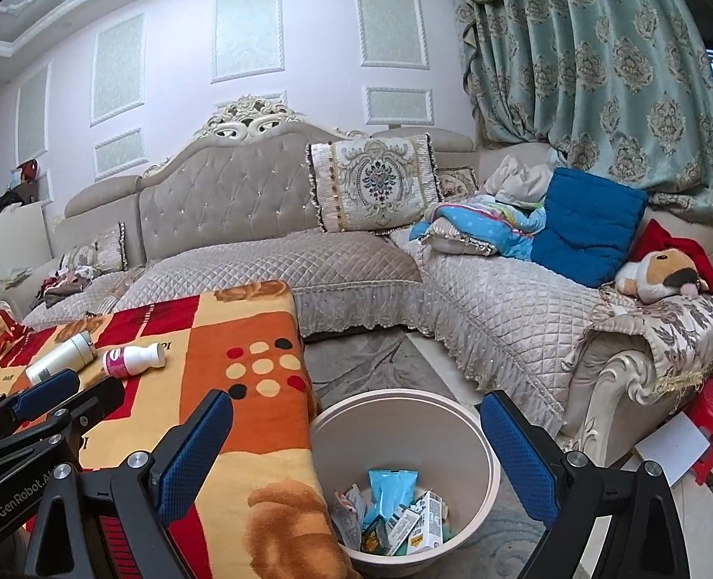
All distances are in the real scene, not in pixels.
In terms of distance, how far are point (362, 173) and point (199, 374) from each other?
1.372 m

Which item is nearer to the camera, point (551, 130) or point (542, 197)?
point (542, 197)

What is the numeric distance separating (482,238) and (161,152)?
195.2 cm

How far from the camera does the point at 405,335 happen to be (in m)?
1.359

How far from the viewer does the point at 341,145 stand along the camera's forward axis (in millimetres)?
1514

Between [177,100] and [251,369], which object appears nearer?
[251,369]

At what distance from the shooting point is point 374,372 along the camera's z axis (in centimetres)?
115.0

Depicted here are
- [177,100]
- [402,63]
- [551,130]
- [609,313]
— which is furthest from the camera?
[402,63]

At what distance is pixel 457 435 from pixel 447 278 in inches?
30.39

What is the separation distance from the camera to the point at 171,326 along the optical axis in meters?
0.554

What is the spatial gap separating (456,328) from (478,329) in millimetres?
155

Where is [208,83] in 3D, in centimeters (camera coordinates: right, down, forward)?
(-94.3, -135.4, 151.9)

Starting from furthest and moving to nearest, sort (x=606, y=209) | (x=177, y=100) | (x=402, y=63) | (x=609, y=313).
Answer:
(x=402, y=63) → (x=177, y=100) → (x=606, y=209) → (x=609, y=313)

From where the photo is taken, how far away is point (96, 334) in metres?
0.536

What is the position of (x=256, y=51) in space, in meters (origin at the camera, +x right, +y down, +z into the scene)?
(-0.638, -1.568, 1.506)

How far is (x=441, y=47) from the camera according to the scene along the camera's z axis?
1695 millimetres

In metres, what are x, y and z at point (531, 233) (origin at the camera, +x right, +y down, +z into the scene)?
(0.661, -0.220, 1.035)

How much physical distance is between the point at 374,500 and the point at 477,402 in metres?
0.606

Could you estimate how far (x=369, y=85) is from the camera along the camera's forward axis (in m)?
1.741

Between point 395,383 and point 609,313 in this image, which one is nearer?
point 609,313

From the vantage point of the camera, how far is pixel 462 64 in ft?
5.654

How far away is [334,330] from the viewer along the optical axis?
131.1cm

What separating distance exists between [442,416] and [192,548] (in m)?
0.367
